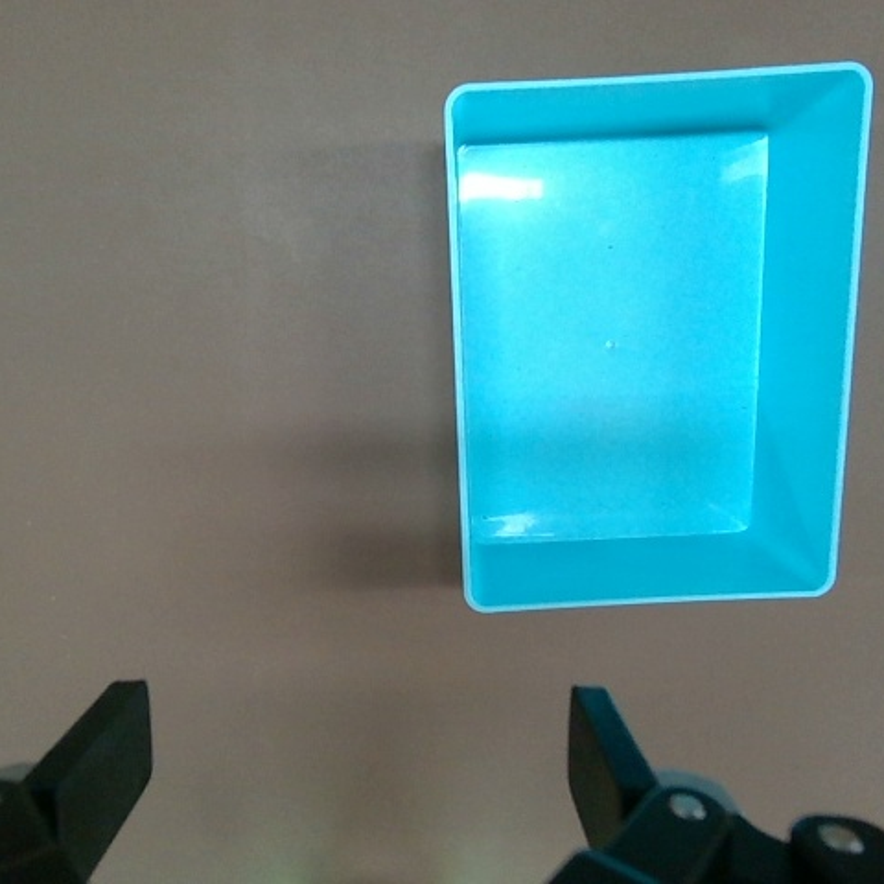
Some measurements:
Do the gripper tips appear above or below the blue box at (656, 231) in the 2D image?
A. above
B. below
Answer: B
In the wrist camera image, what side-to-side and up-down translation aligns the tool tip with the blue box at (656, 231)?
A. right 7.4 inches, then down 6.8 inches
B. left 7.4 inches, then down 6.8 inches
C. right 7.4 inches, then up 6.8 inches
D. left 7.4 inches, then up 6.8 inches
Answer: C
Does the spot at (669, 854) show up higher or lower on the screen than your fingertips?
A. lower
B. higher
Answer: A
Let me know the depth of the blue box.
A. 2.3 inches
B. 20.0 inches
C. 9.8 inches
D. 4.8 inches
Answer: B
